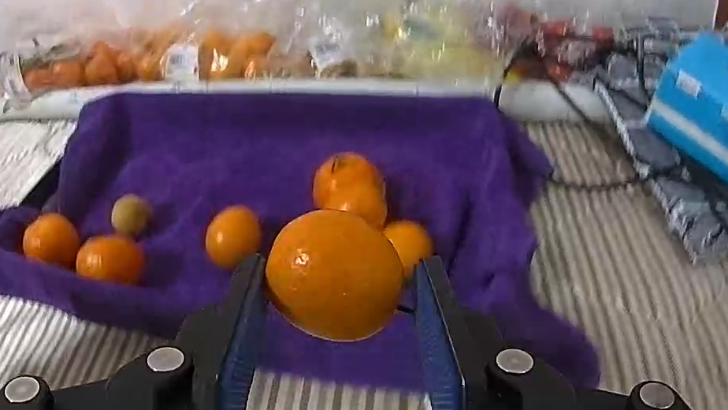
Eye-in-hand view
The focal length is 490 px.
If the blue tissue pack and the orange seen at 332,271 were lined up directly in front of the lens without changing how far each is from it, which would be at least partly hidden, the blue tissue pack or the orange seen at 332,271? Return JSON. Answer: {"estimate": "the blue tissue pack"}
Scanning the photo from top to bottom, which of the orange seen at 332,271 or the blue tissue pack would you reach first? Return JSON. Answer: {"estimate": "the blue tissue pack"}
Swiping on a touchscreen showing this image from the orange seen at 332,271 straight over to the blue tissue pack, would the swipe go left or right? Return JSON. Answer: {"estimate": "right"}
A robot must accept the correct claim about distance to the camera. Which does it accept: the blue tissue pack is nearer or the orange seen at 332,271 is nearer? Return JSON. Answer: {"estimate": "the orange is nearer"}
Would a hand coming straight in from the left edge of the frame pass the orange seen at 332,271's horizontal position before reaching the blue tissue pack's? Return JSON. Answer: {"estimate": "yes"}
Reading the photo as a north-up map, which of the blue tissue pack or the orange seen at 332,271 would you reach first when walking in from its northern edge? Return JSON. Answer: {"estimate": "the blue tissue pack"}
